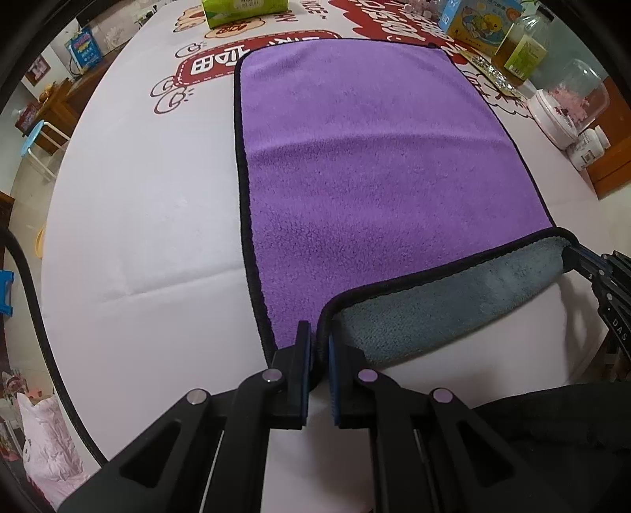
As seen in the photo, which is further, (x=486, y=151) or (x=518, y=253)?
(x=486, y=151)

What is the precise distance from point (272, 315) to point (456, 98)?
288 mm

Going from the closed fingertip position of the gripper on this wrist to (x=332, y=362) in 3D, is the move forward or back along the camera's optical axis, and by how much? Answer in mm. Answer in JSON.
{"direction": "back", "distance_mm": 42}

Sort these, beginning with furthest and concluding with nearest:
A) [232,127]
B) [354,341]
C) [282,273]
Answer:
[232,127]
[282,273]
[354,341]

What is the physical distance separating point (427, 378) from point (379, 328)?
64 mm

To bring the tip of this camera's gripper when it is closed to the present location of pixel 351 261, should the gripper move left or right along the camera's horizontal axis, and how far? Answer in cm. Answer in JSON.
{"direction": "right", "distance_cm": 2.3}

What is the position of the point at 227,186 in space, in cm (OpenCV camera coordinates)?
(-6.3, -5.8, 16.1)

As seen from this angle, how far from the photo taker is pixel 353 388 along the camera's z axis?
0.236 feet

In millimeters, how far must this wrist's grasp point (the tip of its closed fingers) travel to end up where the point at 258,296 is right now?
40

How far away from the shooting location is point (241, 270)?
150 millimetres

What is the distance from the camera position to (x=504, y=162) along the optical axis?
6.89 inches

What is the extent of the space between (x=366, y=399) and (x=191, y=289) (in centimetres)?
12.9

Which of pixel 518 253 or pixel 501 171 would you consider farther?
pixel 501 171

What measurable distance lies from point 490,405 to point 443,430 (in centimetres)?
15.1

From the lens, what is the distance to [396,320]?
4.95 inches

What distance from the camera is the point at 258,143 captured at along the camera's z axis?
163 millimetres

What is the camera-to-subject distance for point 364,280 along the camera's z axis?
5.74 inches

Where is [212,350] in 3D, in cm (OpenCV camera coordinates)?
(-6.5, 5.4, 14.0)

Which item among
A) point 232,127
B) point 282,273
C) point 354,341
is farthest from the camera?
point 232,127

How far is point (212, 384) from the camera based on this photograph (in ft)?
0.45

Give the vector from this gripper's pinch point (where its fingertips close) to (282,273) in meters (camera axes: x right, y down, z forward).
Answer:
(-0.019, -0.031, 0.015)

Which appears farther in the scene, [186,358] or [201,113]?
[201,113]

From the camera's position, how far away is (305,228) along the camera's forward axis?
150 millimetres

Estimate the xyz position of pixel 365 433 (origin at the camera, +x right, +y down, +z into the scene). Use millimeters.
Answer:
(35, 112, 134)

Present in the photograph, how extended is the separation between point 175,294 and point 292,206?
0.325ft

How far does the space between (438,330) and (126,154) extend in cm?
30.3

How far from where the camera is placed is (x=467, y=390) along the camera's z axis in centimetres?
14.0
